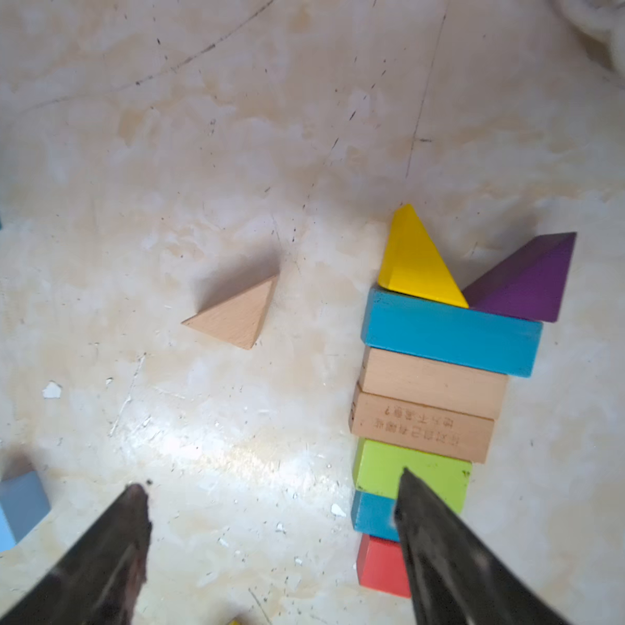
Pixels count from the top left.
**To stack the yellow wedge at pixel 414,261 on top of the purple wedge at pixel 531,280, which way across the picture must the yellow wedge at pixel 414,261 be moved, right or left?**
right

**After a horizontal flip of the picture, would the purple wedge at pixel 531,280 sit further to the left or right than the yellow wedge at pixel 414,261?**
left

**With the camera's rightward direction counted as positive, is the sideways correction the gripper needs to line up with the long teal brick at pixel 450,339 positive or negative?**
positive

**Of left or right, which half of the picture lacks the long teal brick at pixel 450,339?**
left

